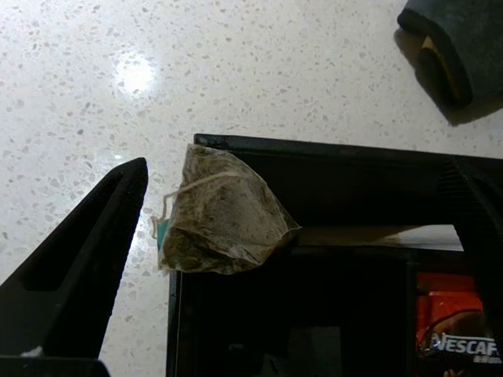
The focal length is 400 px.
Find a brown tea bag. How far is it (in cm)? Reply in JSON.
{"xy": [220, 220], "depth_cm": 11.8}
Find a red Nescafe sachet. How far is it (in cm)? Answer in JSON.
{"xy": [455, 342], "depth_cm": 17.2}
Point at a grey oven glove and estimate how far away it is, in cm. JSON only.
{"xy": [488, 22], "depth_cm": 26.5}
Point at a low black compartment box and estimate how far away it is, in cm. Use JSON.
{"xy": [393, 167], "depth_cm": 14.9}
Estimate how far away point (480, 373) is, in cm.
17.6
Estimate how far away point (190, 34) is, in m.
0.265
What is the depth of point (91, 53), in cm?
24.8
